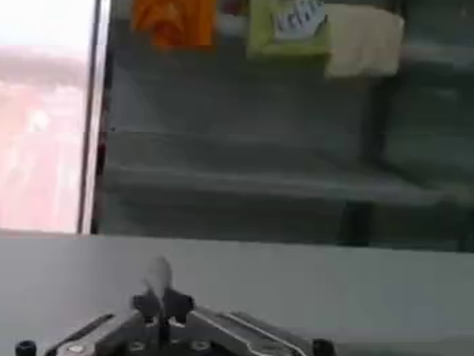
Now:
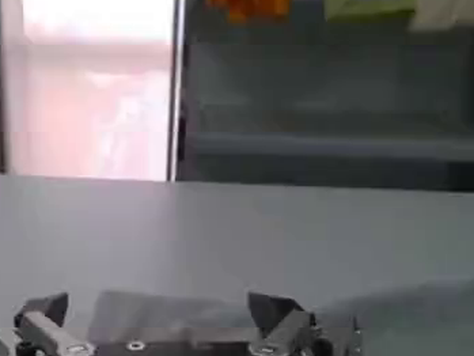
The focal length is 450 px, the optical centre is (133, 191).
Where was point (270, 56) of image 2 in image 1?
[189, 85]
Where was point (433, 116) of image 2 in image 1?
[335, 154]
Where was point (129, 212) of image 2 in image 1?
[44, 283]
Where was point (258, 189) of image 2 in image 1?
[192, 246]
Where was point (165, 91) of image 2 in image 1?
[79, 113]
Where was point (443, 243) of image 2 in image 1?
[393, 321]
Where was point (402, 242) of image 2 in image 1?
[354, 320]
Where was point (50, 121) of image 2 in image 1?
out of view
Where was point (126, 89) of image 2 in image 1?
[38, 107]
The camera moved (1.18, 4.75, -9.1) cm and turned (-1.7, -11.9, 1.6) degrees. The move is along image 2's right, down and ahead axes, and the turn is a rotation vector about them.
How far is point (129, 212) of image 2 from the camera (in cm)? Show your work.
Match in image 1: (44, 283)
Lens distortion: small
Without the rotation = (44, 283) rotated by (1.7, 11.9, -1.6) degrees = (141, 269)
Parallax in y = 269 − 212 = 57 px
Pixels from centre = 269 − 191 = 78 px
Depth = (focal length × move down − pixels from centre × move ahead) ÷ parallax = (450 × 4.75 − 78 × (-9.1)) ÷ 57 = (2137.5 − (-709.8)) ÷ 57 = 2847.3 ÷ 57 = 50.0 cm
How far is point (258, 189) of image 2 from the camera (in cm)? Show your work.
Match in image 1: (192, 246)
Lens distortion: small
Without the rotation = (192, 246) rotated by (1.7, 11.9, -1.6) degrees = (292, 232)
Parallax in y = 232 − 189 = 43 px
Pixels from centre = 232 − 191 = 41 px
Depth = (focal length × move down − pixels from centre × move ahead) ÷ parallax = (450 × 4.75 − 41 × (-9.1)) ÷ 43 = (2137.5 − (-373.1)) ÷ 43 = 2510.6 ÷ 43 = 58.4 cm
